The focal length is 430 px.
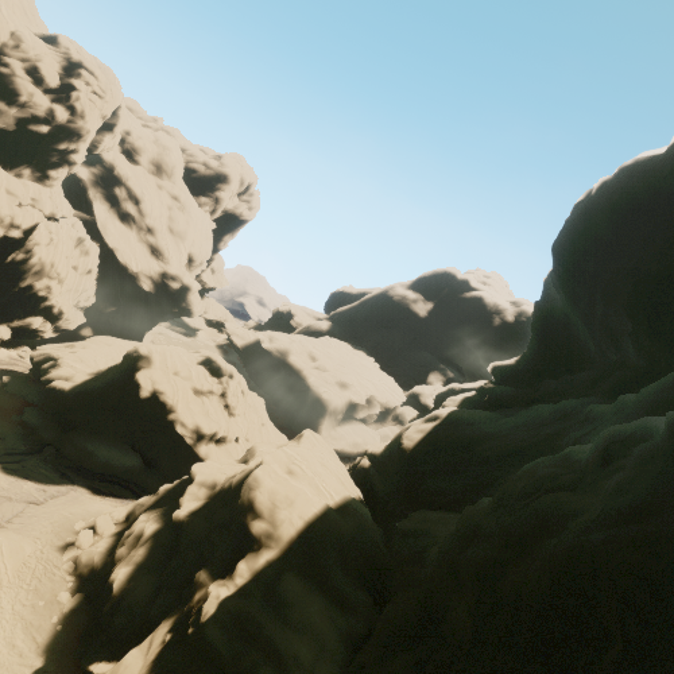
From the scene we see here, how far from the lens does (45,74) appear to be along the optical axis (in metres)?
48.3

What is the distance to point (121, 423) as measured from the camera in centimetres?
3935

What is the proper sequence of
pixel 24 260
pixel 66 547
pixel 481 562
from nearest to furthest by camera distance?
1. pixel 481 562
2. pixel 66 547
3. pixel 24 260

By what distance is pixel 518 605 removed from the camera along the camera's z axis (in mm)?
13471

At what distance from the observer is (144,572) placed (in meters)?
23.2

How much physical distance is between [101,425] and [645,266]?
149ft

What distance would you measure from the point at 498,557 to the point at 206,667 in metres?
12.8

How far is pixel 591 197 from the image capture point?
3695 cm

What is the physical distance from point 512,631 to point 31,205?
2392 inches

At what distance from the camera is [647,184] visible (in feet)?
108

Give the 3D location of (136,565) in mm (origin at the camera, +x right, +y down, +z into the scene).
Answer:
(-11441, 12965, 23648)

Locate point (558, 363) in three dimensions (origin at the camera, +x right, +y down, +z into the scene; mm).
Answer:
(20714, 2506, 42644)

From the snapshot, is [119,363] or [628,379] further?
[119,363]

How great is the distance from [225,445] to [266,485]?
1819cm

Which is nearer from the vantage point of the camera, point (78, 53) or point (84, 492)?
point (84, 492)

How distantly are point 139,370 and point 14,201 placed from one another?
2856 cm

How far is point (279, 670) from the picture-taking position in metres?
17.7

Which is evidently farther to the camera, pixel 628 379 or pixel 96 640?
pixel 628 379

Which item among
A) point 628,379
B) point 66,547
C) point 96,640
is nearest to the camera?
point 96,640

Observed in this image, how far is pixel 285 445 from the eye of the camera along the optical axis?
34.5 metres

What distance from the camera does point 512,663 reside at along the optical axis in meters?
13.5

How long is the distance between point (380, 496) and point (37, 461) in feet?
92.7

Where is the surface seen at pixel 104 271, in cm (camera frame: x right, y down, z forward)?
(-3791, -1055, 6703)
